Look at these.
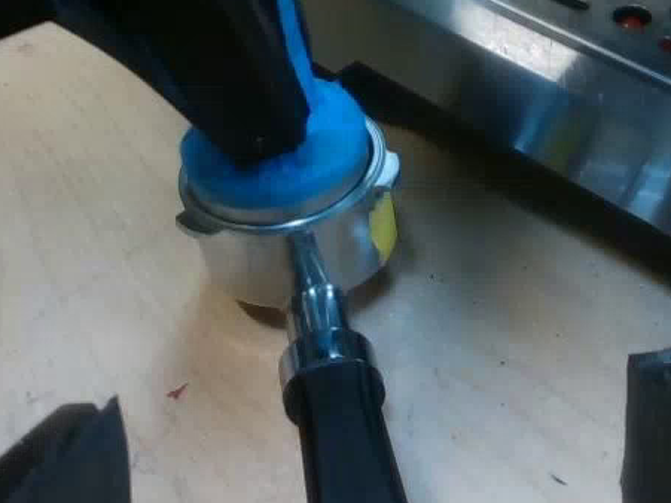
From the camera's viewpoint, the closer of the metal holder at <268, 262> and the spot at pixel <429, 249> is the metal holder at <268, 262>.
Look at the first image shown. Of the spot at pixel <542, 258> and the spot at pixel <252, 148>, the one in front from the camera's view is the spot at pixel <252, 148>.
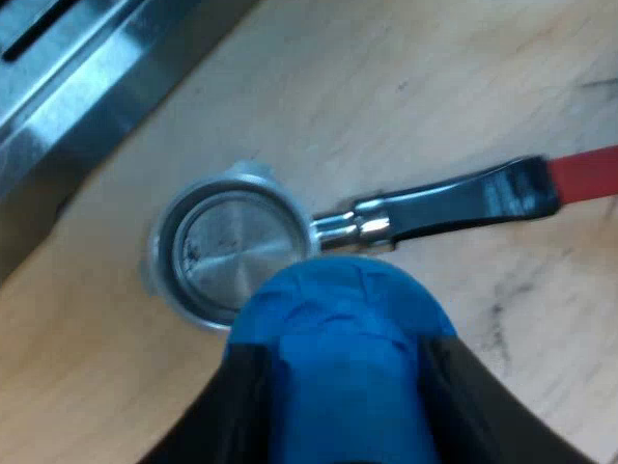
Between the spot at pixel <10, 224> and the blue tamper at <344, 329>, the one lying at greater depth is the spot at pixel <10, 224>.
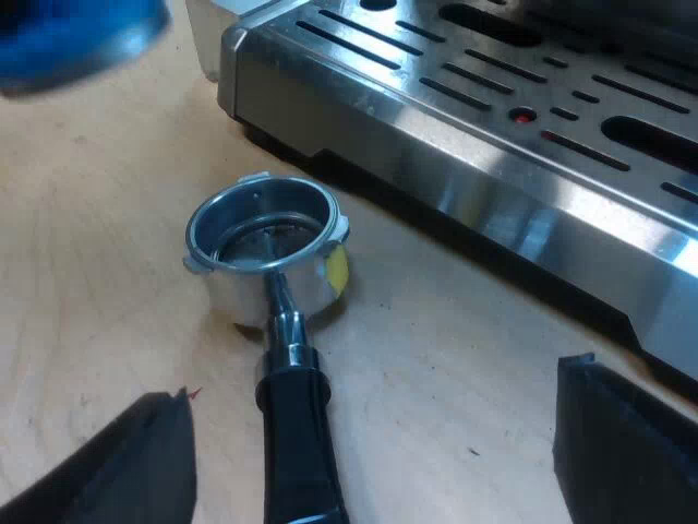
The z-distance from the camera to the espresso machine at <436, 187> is 27 cm.
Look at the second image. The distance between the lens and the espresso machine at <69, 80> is 21 cm.
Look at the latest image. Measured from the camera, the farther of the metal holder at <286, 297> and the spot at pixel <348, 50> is the spot at pixel <348, 50>.
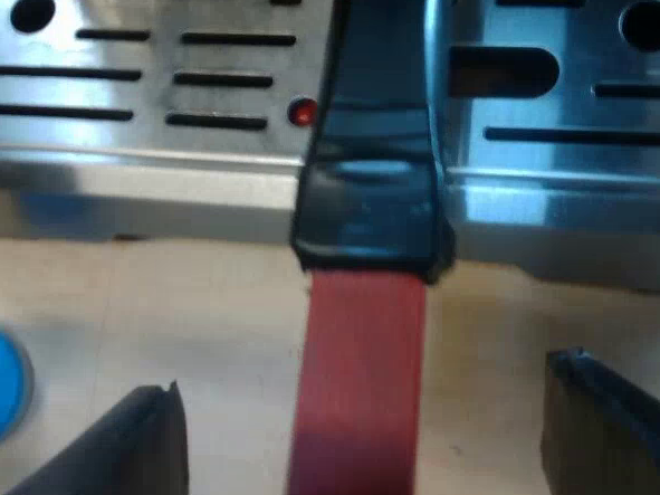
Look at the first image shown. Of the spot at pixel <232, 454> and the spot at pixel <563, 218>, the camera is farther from the spot at pixel <563, 218>.
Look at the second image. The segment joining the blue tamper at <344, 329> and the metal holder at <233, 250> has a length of 13 cm.
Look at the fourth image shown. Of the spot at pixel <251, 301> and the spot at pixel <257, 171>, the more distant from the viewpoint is the spot at pixel <251, 301>.
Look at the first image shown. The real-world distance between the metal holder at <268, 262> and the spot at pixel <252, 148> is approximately 4 cm.
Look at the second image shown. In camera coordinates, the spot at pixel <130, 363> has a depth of 25 cm.
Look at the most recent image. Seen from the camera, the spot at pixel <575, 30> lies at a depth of 22 cm.
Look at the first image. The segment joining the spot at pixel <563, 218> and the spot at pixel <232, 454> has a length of 13 cm.
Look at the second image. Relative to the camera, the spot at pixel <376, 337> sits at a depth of 11 cm.
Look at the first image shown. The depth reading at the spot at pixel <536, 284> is 27 cm.
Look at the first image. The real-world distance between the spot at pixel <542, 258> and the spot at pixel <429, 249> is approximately 3 cm.
